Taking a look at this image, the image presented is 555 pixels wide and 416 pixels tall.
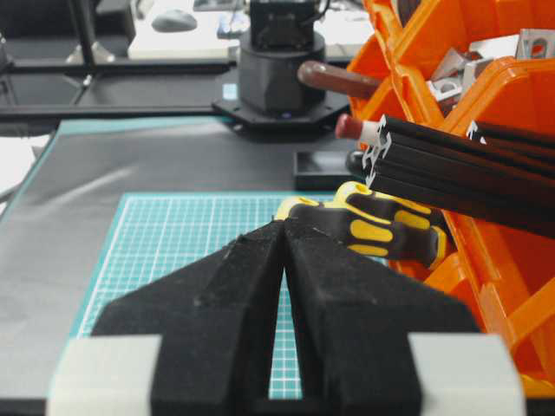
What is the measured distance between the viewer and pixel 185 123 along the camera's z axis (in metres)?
0.70

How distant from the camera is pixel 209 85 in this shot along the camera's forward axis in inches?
30.88

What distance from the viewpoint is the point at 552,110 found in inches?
8.43

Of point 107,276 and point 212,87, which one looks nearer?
point 107,276

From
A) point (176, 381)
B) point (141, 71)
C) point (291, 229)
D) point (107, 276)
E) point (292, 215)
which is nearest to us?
point (176, 381)

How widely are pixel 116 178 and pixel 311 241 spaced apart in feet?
1.72

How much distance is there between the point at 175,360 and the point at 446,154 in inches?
5.33

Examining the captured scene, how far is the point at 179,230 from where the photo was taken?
21.64 inches

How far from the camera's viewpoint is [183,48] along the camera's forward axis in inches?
34.08

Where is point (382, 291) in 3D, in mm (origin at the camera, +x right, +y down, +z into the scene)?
(17, 12, 87)

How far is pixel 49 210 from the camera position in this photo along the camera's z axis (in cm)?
57.9

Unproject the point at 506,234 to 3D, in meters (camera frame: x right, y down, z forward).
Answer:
(0.084, 0.007, 0.203)

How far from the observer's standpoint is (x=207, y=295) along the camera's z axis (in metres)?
0.09

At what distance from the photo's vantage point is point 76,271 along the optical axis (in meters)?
0.51

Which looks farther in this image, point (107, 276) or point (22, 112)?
point (22, 112)

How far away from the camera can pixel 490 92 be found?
8.42 inches

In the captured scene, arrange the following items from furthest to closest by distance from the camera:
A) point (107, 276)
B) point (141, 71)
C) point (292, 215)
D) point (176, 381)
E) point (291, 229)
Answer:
1. point (141, 71)
2. point (107, 276)
3. point (292, 215)
4. point (291, 229)
5. point (176, 381)

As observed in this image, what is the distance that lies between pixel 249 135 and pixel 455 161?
505 millimetres

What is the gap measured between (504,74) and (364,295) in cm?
15.9

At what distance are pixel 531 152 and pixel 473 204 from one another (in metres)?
0.03

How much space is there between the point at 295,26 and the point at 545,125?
1.448 feet

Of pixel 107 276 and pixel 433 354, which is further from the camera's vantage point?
pixel 107 276

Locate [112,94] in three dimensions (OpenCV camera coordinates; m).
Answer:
(-0.224, -0.169, 0.778)
